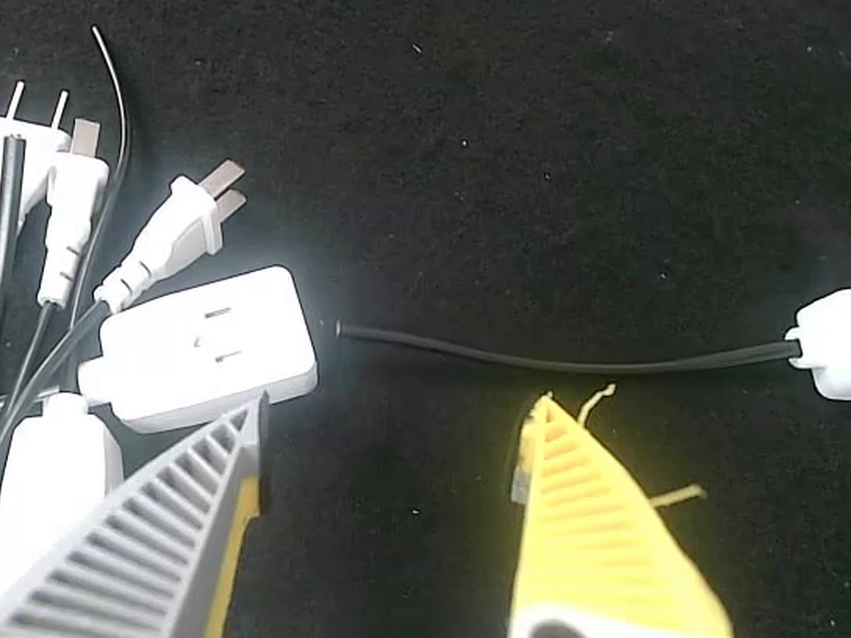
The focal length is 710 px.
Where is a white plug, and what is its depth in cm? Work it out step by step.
Pixel: (188, 354)
Edges: (80, 387), (305, 326)
Size in the image = √((305 − 80)² + (387 − 326)²) = 233 px
Real size ≈ 5.5 cm
Depth = focal length × real size ÷ size in the image = 710 × 5.5 ÷ 233 = 16.8 cm
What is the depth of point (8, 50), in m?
0.23
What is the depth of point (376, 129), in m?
0.23
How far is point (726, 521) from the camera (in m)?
0.19
